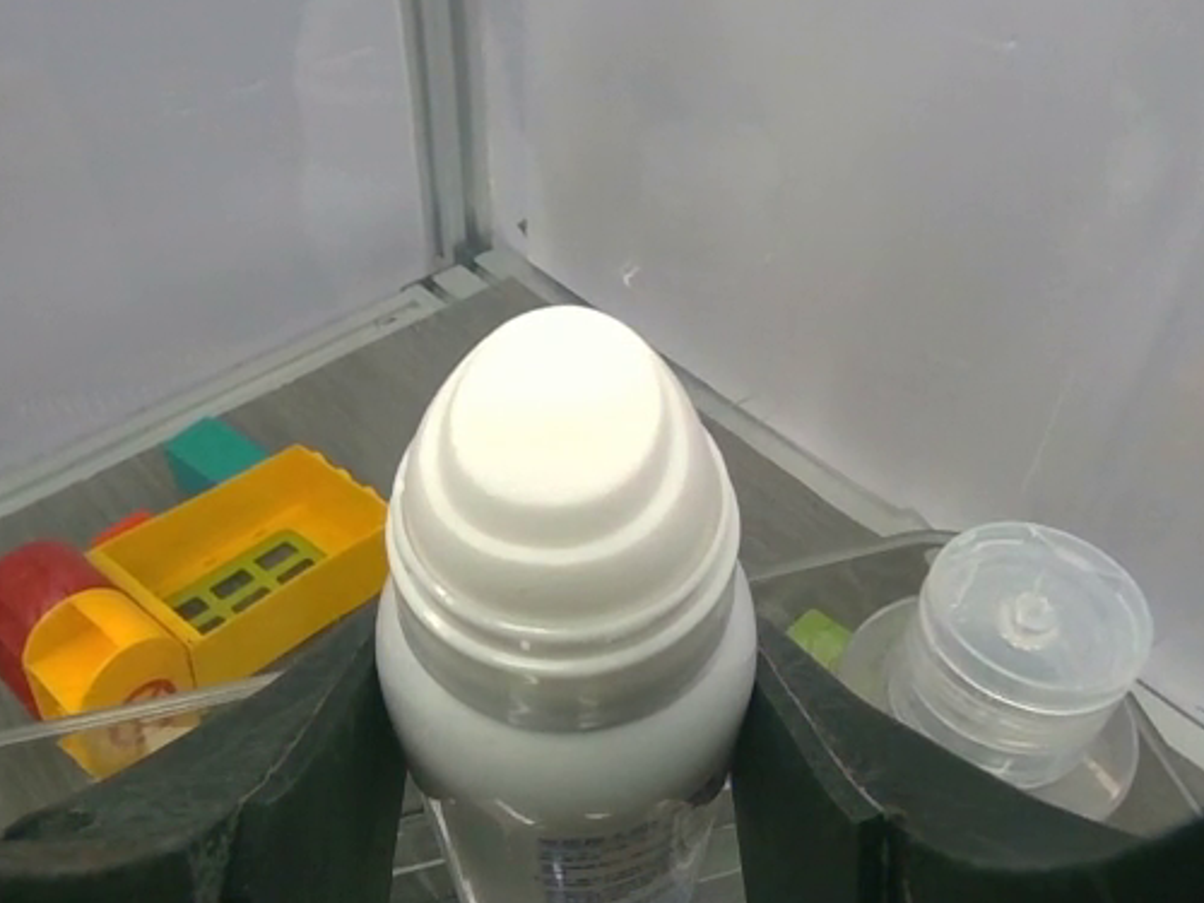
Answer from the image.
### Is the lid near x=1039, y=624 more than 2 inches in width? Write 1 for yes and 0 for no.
0

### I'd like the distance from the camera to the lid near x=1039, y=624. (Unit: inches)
The lid near x=1039, y=624 sits 4.9 inches from the camera.

